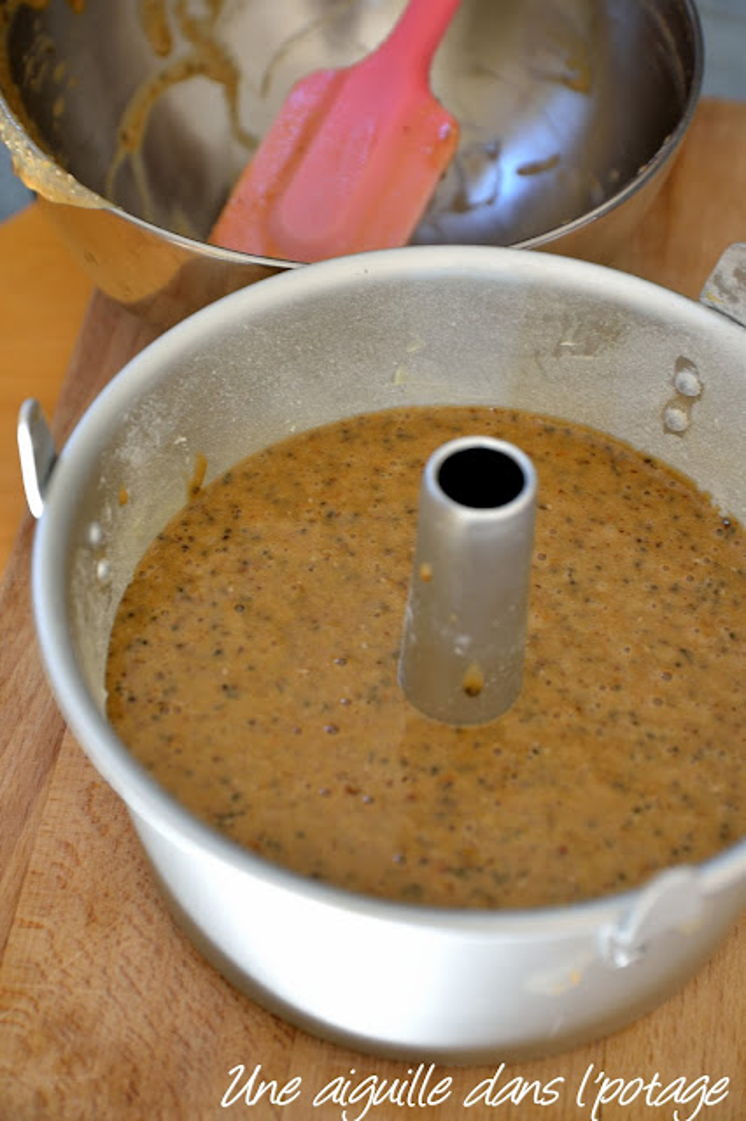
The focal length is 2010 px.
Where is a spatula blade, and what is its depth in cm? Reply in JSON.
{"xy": [342, 167], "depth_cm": 74.3}
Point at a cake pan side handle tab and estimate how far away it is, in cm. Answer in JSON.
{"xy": [35, 454], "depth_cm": 51.6}
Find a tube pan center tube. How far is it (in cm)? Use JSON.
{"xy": [470, 580], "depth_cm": 49.9}
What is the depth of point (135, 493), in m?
0.572
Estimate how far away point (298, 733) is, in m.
0.548
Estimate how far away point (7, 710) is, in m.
0.624
